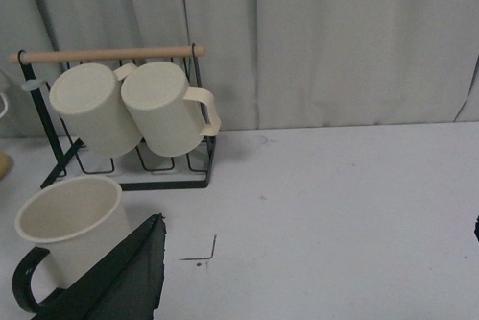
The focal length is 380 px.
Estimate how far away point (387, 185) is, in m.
0.517
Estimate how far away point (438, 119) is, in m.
0.647
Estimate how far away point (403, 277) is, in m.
0.389
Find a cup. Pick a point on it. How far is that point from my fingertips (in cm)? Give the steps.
Where the fingertips would meet: at (305, 216), depth ~ 10.0 cm
Cup: at (162, 104), depth ~ 41.5 cm
Ahead = object depth - fingertip depth = 41.5 - 10.0 = 31.5 cm
Right of the fingertips ~ -13.0 cm
Down from the fingertips ~ -5.1 cm
Distance = sqrt(ahead**2 + right**2 + down**2) = sqrt(31.5**2 + (-13.0)**2 + (-5.1)**2) = 34.5 cm
